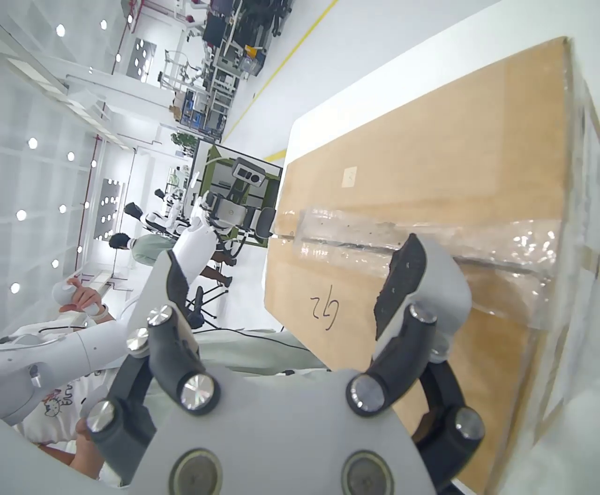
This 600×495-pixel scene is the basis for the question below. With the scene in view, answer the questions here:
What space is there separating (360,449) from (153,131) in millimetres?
6754

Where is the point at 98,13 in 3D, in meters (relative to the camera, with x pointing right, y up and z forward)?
(-3.839, 4.543, 3.970)

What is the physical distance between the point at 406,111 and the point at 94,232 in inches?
275.58

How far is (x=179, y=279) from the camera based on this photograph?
103mm

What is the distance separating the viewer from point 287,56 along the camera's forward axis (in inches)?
111.42

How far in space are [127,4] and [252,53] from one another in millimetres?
3978

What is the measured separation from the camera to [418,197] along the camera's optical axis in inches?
6.25

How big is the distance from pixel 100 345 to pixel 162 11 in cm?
739.2

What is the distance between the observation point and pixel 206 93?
15.292 feet

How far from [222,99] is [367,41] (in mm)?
4185

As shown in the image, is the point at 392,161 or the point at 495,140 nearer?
the point at 495,140

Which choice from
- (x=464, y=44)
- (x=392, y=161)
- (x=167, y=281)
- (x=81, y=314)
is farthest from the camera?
(x=81, y=314)

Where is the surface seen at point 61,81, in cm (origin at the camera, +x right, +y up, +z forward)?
(-409.1, 281.2, 365.0)

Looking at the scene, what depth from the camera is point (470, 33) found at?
27.6 centimetres

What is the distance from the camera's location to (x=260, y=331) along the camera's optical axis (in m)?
0.86

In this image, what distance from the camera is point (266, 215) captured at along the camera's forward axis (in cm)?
43.1

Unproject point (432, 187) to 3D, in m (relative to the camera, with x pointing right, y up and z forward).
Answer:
(0.100, 0.035, 0.151)

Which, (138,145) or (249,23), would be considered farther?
(138,145)

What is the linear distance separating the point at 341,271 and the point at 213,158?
1886 millimetres

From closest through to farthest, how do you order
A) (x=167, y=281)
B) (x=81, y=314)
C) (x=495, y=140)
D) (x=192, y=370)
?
(x=192, y=370) < (x=167, y=281) < (x=495, y=140) < (x=81, y=314)

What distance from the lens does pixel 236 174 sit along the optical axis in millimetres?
461

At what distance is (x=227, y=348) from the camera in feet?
2.37

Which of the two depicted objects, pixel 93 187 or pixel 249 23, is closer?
pixel 249 23
